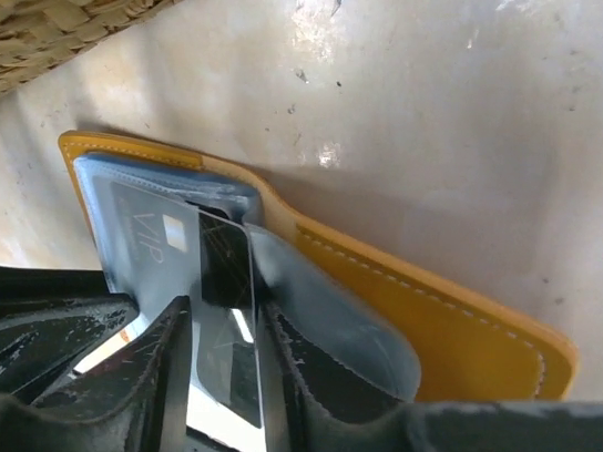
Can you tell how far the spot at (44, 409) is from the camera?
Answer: Close to 6.1cm.
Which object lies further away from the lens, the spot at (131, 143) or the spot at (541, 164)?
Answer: That would be the spot at (131, 143).
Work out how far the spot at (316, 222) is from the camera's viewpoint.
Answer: Looks like 12.6cm.
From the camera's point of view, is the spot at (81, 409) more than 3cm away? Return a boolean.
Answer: true
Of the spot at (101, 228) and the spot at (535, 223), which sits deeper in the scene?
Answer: The spot at (101, 228) is farther.
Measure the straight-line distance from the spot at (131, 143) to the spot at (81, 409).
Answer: It's about 10.3cm.
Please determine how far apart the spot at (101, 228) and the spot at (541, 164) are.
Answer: The distance is about 13.4cm.
